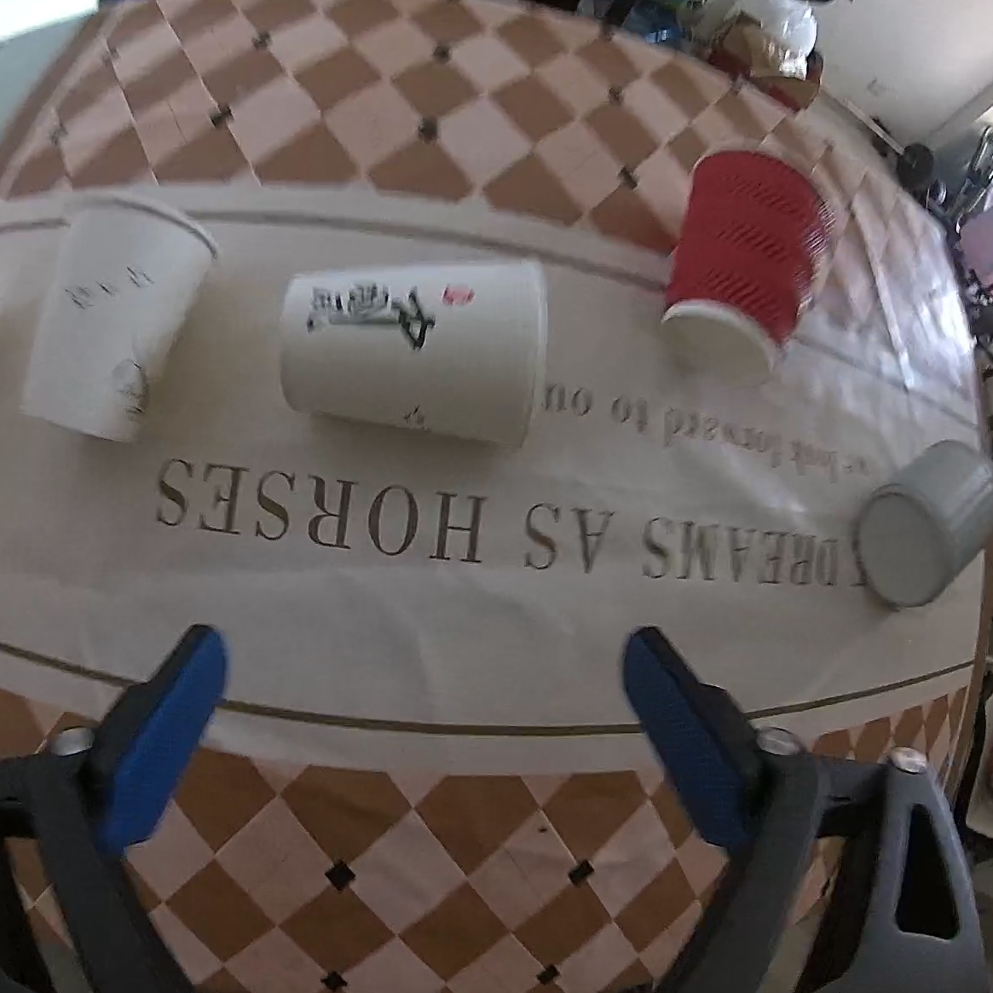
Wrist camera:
Input: Check whether the width of the white cup near [419, 347] is under 100 mm.
Output: yes
Input: length the white cup near [419, 347] please
(in millimetres)
Output: 89
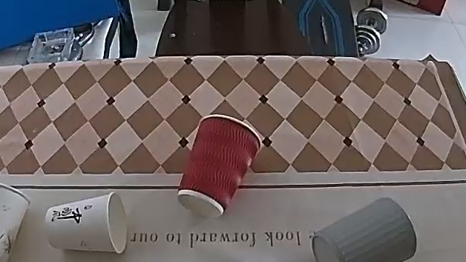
Input: Check whether the width of the red cup is under 40 mm.
Output: no
Input: length the red cup please
(in millimetres)
Output: 128
